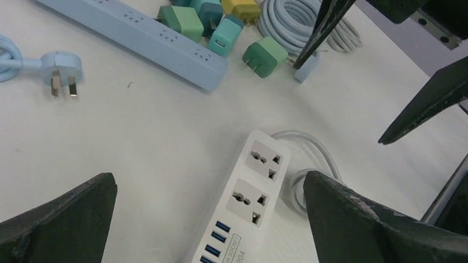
Sideways, where's the plug @ column 266, row 55 compared to the fingertips in millimeters? Format: JSON Positive means right. Answer: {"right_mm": 69}
How far forward until the jaws are level with the plug @ column 266, row 55 in millimeters? Format: JSON Answer: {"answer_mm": 258}
